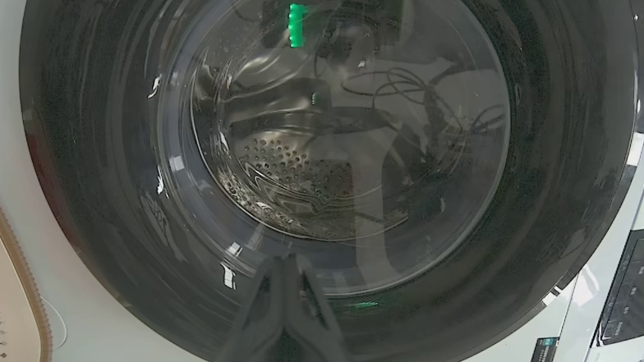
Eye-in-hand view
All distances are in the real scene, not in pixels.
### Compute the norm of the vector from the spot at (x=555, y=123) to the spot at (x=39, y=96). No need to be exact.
Approx. 37 centimetres

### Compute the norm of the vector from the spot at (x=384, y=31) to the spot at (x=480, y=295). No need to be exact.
Approx. 23 centimetres

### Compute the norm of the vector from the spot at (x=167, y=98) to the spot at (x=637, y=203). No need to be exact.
Approx. 39 centimetres

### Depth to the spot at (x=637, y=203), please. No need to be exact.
Approx. 34 centimetres

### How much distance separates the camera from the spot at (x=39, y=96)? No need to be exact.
Approx. 28 centimetres

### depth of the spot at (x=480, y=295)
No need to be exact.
Approx. 35 centimetres

